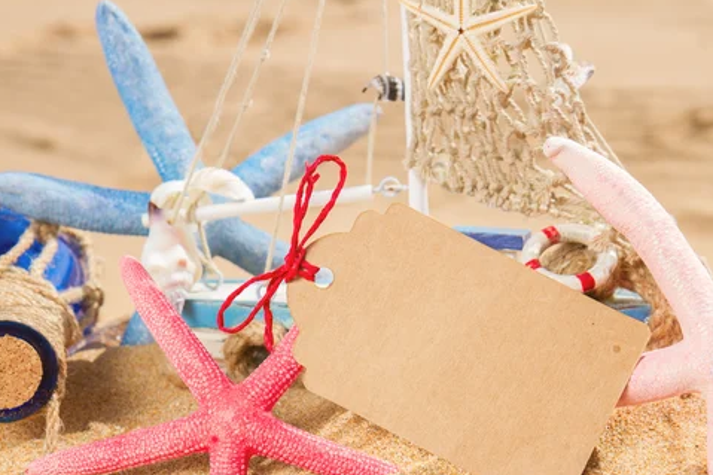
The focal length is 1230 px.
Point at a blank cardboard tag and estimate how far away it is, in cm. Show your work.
Position in the image: (463, 347)
Endpoints: (296, 282), (609, 413)
Span in pixels = √((609 − 296)² + (413 − 282)²) = 339 px
Real span ≈ 9.0 cm
Depth = focal length × real span / span in pixels = 1230 × 9.0 / 339 = 32.7 cm
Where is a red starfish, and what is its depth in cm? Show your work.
Position in the image: (212, 422)
Endpoints: (36, 460), (396, 469)
Span in pixels = √((396 − 36)² + (469 − 460)²) = 360 px
Real span ≈ 10.1 cm
Depth = focal length × real span / span in pixels = 1230 × 10.1 / 360 = 34.5 cm
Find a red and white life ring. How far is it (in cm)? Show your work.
Position in the image: (570, 237)
Endpoints: (526, 241), (615, 268)
Span in pixels = √((615 − 526)² + (268 − 241)²) = 93 px
Real span ≈ 2.9 cm
Depth = focal length × real span / span in pixels = 1230 × 2.9 / 93 = 38.4 cm
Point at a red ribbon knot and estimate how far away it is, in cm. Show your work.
Position in the image: (292, 256)
Endpoints: (237, 332), (338, 158)
Span in pixels = √((338 − 237)² + (332 − 158)²) = 201 px
Real span ≈ 5.4 cm
Depth = focal length × real span / span in pixels = 1230 × 5.4 / 201 = 33.0 cm
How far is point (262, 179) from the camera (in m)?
0.500
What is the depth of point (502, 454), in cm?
32.5
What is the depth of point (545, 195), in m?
0.361
